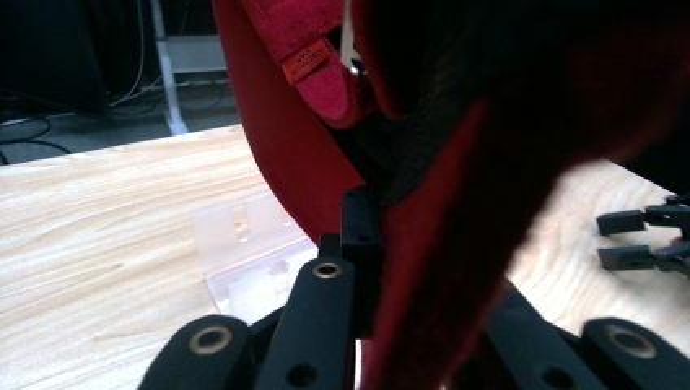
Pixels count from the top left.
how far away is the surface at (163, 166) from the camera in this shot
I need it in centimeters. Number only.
37.4
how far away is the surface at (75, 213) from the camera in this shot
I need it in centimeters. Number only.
30.7
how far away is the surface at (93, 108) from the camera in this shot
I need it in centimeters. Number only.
135.3
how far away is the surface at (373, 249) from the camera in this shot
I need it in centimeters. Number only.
8.1
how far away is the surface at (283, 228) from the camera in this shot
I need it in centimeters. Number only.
29.6
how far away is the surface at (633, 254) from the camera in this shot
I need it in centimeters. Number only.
33.0
